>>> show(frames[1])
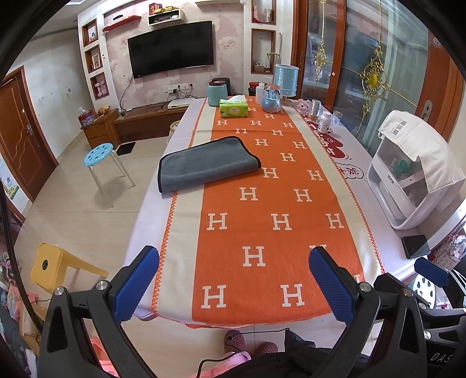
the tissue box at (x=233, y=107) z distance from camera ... 76 cm
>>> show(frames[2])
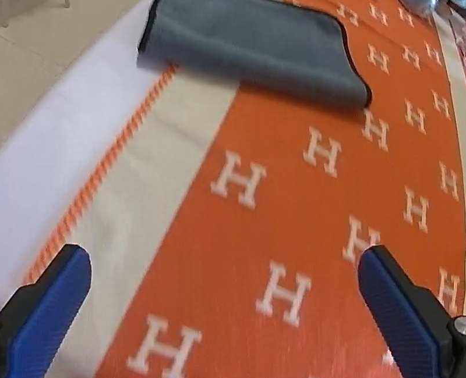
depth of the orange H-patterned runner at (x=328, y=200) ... 37 cm
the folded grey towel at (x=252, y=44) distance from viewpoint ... 42 cm
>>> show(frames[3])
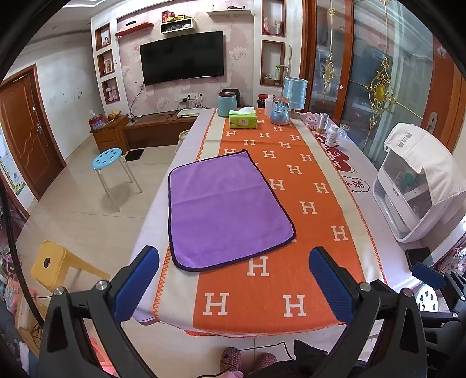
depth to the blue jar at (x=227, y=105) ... 89 cm
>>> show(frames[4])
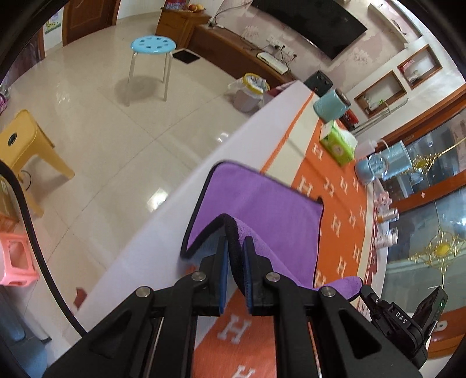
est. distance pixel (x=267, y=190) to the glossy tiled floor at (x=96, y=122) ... 128 cm
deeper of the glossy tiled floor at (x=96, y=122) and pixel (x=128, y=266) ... The glossy tiled floor at (x=96, y=122)
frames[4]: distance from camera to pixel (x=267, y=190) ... 34 cm
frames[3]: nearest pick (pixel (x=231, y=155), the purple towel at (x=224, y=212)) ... The purple towel at (x=224, y=212)
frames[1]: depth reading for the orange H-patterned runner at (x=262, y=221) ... 41 cm
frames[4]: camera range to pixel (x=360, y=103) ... 139 cm
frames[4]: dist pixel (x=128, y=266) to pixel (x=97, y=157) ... 102 cm
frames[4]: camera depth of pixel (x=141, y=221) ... 91 cm
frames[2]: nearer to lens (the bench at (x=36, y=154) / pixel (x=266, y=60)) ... The bench at (x=36, y=154)
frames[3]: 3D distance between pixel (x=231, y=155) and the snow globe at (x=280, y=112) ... 43 cm
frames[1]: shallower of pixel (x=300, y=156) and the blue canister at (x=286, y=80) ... Pixel (x=300, y=156)
